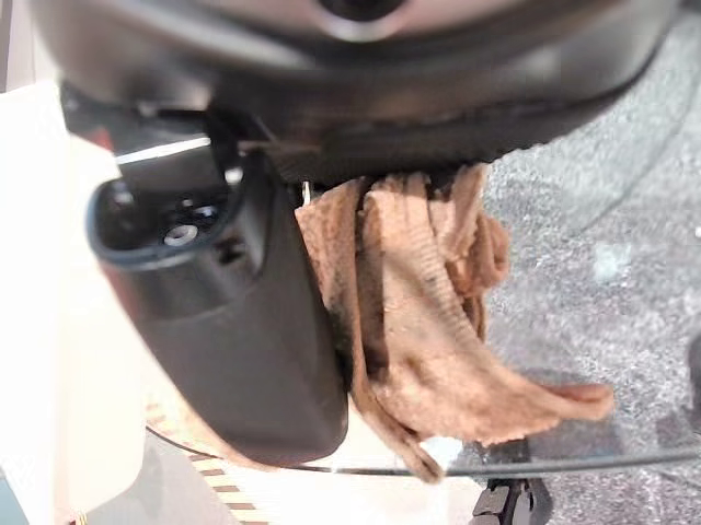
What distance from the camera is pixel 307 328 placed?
0.242ft

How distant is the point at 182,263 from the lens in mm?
54

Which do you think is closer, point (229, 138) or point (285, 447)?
point (229, 138)

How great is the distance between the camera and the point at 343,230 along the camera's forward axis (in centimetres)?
7.9

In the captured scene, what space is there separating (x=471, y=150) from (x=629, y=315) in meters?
0.506

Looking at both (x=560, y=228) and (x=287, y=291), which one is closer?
(x=287, y=291)

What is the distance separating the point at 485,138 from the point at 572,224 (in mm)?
491

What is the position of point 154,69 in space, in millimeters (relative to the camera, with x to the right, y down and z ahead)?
(-26, -28, 46)

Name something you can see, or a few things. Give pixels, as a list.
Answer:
- cloth [428, 317]

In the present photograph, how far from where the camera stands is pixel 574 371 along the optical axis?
1.485 ft

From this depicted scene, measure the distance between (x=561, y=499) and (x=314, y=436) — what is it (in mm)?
557

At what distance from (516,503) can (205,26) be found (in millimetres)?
541

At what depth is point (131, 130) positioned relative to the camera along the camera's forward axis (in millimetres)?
52

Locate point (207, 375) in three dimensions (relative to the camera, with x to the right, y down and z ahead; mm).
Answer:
(-30, 22, 71)

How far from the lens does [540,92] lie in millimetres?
52

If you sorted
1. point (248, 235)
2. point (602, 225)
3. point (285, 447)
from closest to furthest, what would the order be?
point (248, 235) → point (285, 447) → point (602, 225)

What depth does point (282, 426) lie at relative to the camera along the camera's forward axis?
0.259 feet

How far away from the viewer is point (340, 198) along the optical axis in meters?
0.079
